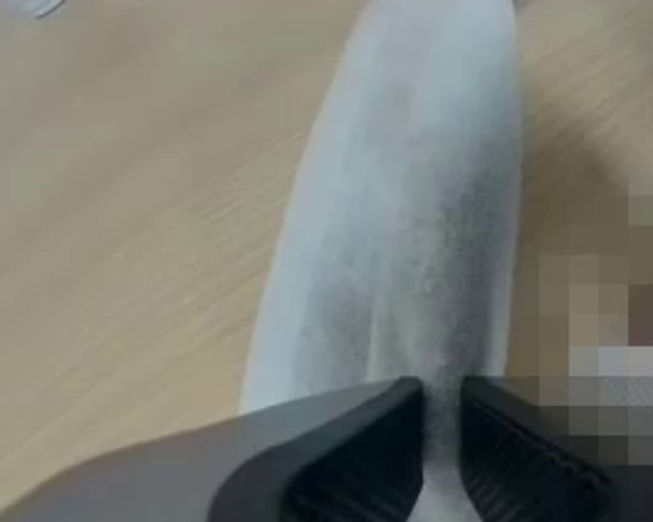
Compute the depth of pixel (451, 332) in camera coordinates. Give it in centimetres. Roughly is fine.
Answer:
12 centimetres
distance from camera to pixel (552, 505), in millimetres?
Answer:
64 millimetres
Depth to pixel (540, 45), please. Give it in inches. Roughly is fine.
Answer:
6 inches
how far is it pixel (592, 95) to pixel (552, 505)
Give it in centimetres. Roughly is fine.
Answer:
18 centimetres
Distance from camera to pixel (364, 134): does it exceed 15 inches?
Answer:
Nope
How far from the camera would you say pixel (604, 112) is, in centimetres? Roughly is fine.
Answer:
14 centimetres
